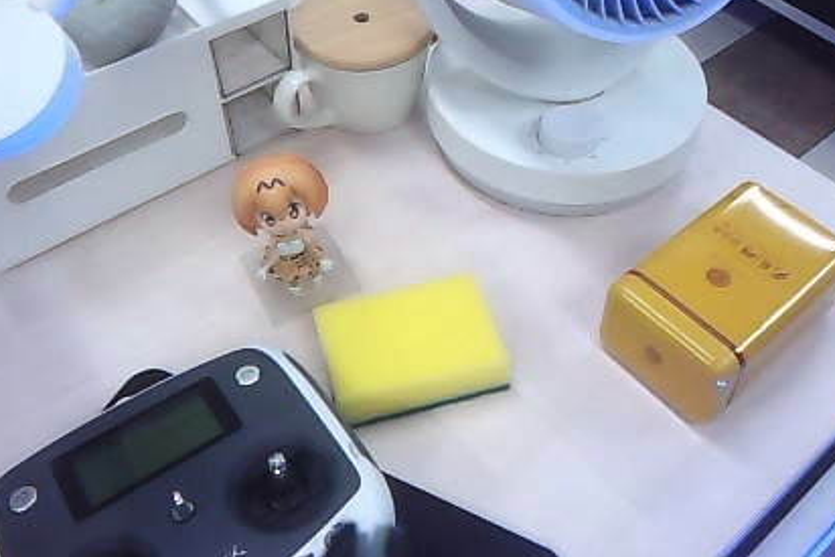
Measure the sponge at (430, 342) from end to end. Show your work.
Physical size: about 9.9 cm
Opposite edges: (328, 368), (496, 327)
Size in pixels = sqrt((496 - 328)^2 + (368 - 327)^2) = 173 px
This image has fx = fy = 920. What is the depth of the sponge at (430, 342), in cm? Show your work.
Depth = focal length * physical size / size in pixels = 920 * 9.9 / 173 = 52.6 cm
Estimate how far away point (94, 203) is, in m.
0.618
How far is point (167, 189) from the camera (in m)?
0.653
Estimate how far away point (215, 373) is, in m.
0.498
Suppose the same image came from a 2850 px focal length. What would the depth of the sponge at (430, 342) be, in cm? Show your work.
Depth = focal length * physical size / size in pixels = 2850 * 9.9 / 173 = 163.1 cm
